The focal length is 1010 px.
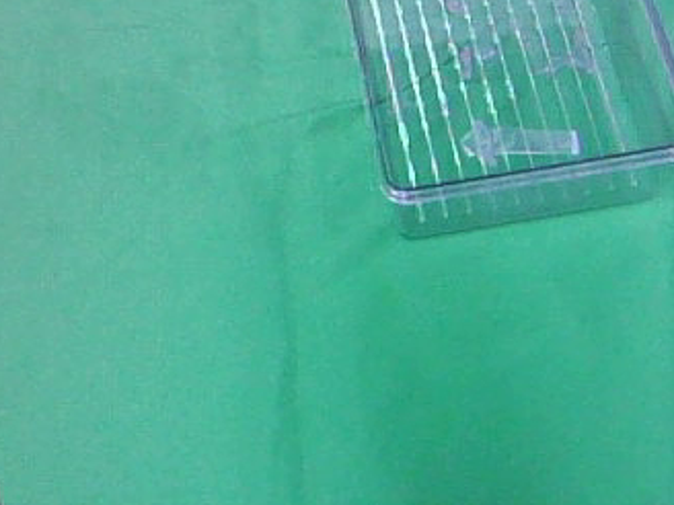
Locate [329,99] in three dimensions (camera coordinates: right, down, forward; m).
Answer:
(-0.003, -0.074, 0.491)

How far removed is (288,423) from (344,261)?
7.7 centimetres

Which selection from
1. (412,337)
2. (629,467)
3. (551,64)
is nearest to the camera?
(629,467)

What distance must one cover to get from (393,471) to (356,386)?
39 millimetres

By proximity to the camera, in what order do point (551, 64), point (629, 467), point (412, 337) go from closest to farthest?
point (629, 467) → point (412, 337) → point (551, 64)

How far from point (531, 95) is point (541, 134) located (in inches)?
0.89

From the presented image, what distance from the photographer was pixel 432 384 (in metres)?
0.42

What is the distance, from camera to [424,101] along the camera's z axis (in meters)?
0.48

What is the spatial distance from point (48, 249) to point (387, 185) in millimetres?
159

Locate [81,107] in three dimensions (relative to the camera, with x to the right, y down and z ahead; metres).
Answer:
(-0.121, -0.069, 0.497)

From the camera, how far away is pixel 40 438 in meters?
0.42

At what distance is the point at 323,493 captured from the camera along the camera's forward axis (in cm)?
40.6

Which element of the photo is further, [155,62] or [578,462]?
[155,62]

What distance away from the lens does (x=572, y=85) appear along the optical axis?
483mm

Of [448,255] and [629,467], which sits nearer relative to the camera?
[629,467]

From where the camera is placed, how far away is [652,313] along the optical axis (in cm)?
43.0

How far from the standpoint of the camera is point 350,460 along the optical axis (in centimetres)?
41.1

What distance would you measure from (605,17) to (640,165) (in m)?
0.11

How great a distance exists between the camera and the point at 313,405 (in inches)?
16.64

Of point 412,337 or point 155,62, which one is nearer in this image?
point 412,337

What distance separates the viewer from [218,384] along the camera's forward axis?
0.43m

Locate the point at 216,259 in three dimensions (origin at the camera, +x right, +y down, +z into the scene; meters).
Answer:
(-0.053, 0.003, 0.456)
